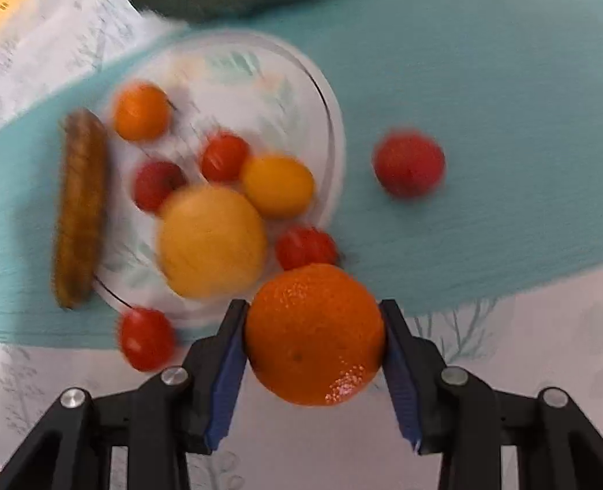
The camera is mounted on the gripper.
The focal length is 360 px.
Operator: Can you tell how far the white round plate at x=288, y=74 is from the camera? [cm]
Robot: 20.5
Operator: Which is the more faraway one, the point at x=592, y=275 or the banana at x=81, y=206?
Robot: banana at x=81, y=206
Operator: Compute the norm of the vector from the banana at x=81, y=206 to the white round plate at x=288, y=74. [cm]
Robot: 15.6
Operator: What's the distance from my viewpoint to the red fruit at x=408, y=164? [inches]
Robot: 6.0
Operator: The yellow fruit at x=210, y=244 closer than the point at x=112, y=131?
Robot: yep
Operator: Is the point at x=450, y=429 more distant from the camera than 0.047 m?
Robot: yep
